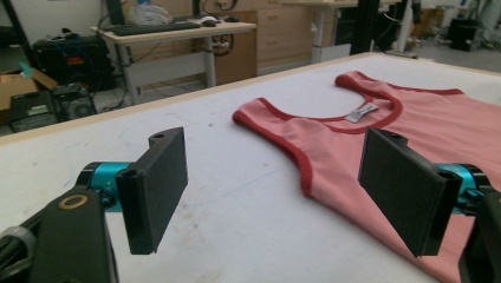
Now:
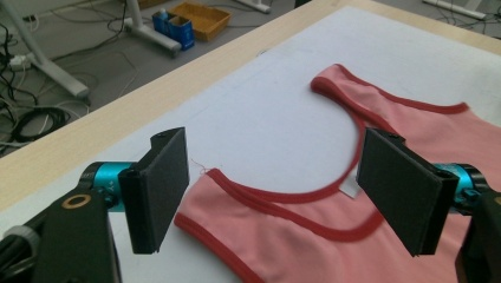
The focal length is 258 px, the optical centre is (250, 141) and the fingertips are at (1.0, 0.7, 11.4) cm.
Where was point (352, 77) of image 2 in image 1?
[367, 78]
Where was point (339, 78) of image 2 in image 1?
[357, 78]
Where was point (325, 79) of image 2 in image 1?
[345, 76]
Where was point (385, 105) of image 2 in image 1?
[391, 90]
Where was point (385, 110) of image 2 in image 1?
[391, 92]
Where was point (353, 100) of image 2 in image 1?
[366, 87]
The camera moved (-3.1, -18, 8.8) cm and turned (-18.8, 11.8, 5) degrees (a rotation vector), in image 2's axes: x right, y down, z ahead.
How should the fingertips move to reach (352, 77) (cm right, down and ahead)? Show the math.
Match in image 1: (367, 78)
Lens distortion: small
Corrected for the turn = (367, 78) rotated by (18.8, -11.8, -5) degrees = (310, -24)
Parallax in y = -24 - 77 = -101 px
Pixels from centre = -24 - 141 = -165 px
Depth = (focal length * move down - pixels from centre * move ahead) / parallax = (258 * (-18) - (-165) * 8.8) / (-101) = (-4644 - (-1452)) / (-101) = -3192 / (-101) = 31.6 cm
Right of the camera: about 12.6 cm
Down from the camera: about -8.0 cm
From the fingertips = (right, down, depth) - fingertips = (12.6, -8.0, 31.6) - (1.0, 0.7, 11.4) = (11.6, -8.7, 20.2) cm
Is that point where the fingertips would close? no
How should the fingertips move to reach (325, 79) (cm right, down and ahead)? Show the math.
Match in image 1: (345, 76)
Lens distortion: small
Corrected for the turn = (345, 76) rotated by (18.8, -11.8, -5) degrees = (287, -26)
Parallax in y = -26 - 79 = -105 px
Pixels from centre = -26 - 141 = -167 px
Depth = (focal length * move down - pixels from centre * move ahead) / parallax = (258 * (-18) - (-167) * 8.8) / (-105) = (-4644 - (-1469.6)) / (-105) = -3174.4 / (-105) = 30.2 cm
Right of the camera = (x - centre x) * depth / focal length = (325 - 250) * 30.2 / 258 = 8.8 cm
Down from the camera = (y - centre y) * depth / focal length = (79 - 141) * 30.2 / 258 = -7.3 cm
From the fingertips = (right, down, depth) - fingertips = (8.8, -7.3, 30.2) - (1.0, 0.7, 11.4) = (7.8, -8.0, 18.8) cm
Is that point where the fingertips would close? no
